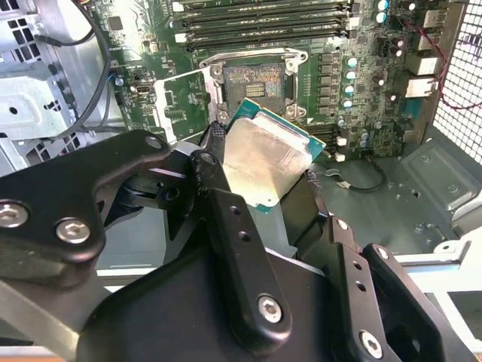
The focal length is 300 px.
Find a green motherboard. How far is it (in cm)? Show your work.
Pixel: (318, 62)
Edges: (112, 79), (411, 79)
Size in pixels = 411 - 112 = 299 px
True size ≈ 28.1 cm
Distance = focal length * true size / size in pixels = 300 * 28.1 / 299 = 28.2 cm
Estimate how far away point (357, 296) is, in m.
0.079
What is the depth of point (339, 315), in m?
0.073
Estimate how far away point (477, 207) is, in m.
0.210
